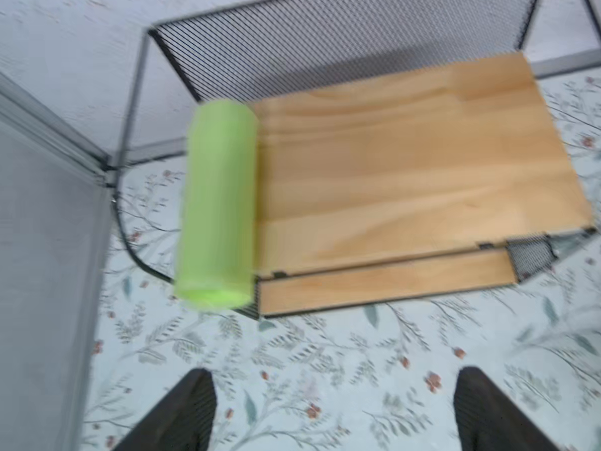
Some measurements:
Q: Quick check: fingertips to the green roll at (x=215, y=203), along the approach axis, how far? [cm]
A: 12.2 cm from the fingertips.
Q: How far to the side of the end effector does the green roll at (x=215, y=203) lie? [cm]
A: 7.9 cm left or so.
